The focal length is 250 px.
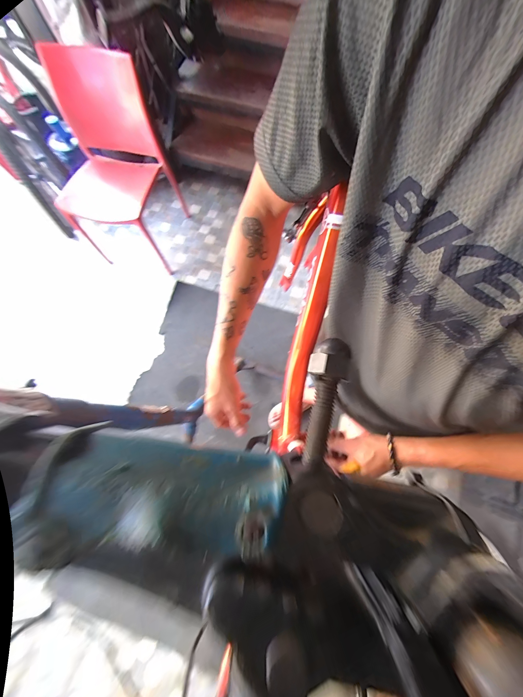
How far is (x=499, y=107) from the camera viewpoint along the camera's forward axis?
139 mm

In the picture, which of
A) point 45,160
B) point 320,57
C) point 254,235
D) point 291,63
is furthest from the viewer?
point 45,160

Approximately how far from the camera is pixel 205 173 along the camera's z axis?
1646mm

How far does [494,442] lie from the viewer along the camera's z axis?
33.5cm

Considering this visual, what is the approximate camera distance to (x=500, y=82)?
0.130m

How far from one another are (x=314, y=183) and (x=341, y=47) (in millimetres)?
99

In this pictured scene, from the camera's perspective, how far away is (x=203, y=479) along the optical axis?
9.8cm

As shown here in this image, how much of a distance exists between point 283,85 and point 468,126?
0.167 meters

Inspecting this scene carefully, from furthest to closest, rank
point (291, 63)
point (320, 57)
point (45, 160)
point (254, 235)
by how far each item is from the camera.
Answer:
point (45, 160)
point (254, 235)
point (291, 63)
point (320, 57)

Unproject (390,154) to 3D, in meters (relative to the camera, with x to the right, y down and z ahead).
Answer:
(0.100, -0.150, 0.193)

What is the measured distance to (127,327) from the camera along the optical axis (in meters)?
1.955

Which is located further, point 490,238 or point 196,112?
point 196,112

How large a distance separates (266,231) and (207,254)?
1441 mm

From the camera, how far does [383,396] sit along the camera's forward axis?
1.226ft

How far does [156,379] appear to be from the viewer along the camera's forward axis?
137.3 centimetres

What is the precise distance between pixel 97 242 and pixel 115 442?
1.724 metres

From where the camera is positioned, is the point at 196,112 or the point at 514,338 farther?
the point at 196,112

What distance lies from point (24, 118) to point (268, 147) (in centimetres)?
162.6

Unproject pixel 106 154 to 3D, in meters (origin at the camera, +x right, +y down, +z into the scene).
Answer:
(-0.764, -0.960, 1.231)

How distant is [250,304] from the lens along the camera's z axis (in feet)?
1.325

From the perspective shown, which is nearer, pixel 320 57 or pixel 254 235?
pixel 320 57

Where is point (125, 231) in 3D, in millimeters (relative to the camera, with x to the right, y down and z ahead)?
(-817, -706, 1502)

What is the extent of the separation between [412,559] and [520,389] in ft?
0.644
